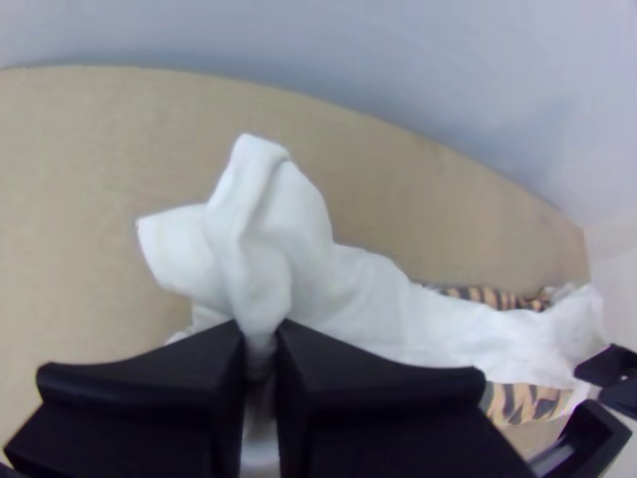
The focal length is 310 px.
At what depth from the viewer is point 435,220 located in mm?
313

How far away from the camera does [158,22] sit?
206 millimetres

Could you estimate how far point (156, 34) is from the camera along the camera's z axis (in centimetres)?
21.8

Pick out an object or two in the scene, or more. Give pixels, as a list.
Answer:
- white cloth [264,256]

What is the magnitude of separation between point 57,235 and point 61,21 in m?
0.225

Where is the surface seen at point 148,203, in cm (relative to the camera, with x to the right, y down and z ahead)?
(-12.8, -2.8, 20.4)

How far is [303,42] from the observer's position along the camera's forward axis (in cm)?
25.9

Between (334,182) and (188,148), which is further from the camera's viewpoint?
(334,182)

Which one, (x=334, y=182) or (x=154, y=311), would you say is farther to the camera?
(x=334, y=182)

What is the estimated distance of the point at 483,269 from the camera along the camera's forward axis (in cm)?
32.7

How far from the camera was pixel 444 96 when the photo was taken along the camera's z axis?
1.072 ft

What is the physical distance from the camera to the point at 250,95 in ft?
0.888

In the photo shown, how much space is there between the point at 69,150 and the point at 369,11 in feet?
0.977

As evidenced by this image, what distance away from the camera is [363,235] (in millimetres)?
270

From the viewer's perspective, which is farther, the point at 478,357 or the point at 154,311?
the point at 478,357

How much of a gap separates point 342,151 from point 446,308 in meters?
0.172

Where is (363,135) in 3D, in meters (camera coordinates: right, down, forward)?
(0.050, -0.107, 0.308)

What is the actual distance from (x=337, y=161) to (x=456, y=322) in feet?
0.593
